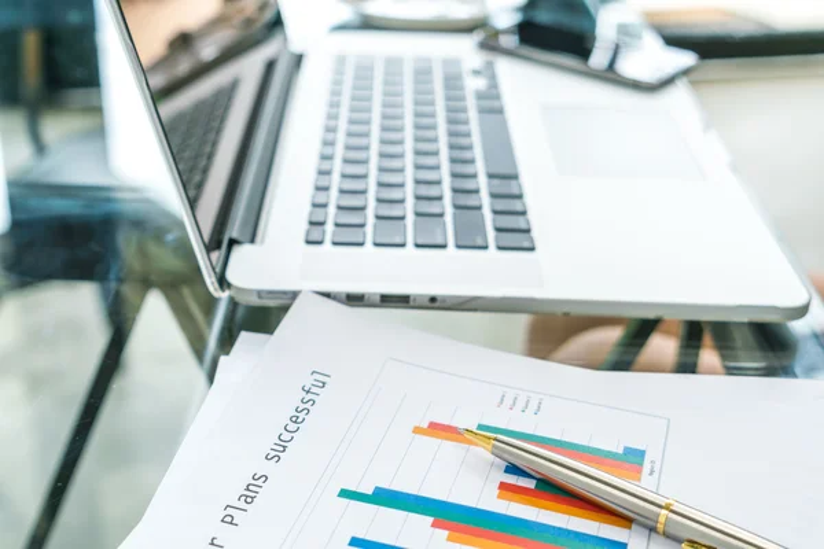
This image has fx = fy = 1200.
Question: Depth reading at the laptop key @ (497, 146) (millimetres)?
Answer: 717

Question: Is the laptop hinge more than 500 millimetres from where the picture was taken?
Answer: Yes.

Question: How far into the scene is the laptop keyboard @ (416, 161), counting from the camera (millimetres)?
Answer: 697

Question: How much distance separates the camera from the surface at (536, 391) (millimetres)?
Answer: 559

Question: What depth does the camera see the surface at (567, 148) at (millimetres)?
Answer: 721

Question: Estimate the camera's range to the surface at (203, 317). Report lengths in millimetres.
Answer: 627

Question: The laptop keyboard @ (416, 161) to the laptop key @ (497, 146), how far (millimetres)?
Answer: 54

